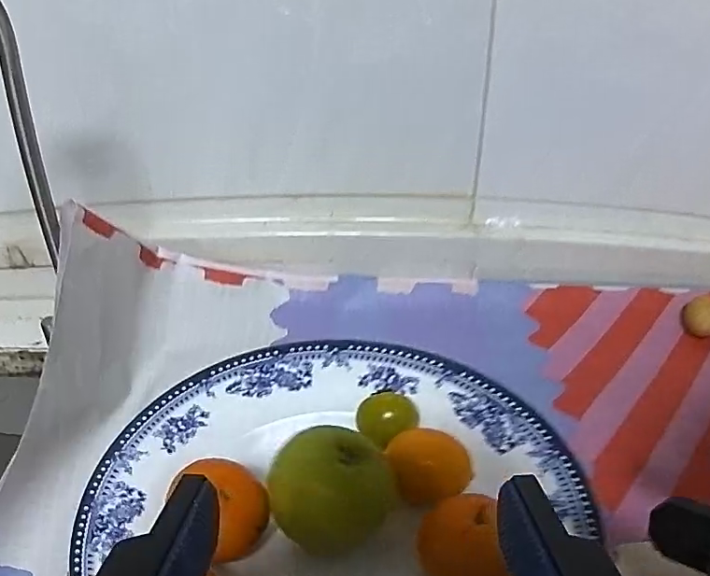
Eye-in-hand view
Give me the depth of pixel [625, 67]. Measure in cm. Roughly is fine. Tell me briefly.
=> From the lens, pixel [625, 67] is about 29 cm away.
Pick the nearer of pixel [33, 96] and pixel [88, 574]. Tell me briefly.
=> Of pixel [33, 96] and pixel [88, 574], the camera is closer to pixel [88, 574].
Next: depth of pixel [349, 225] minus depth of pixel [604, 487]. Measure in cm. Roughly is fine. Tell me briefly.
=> Relative to pixel [604, 487], pixel [349, 225] is further back by 11 cm.
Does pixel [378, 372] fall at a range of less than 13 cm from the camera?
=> no
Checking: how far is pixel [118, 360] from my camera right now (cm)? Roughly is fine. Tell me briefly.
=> The estimated depth of pixel [118, 360] from the camera is 29 cm.
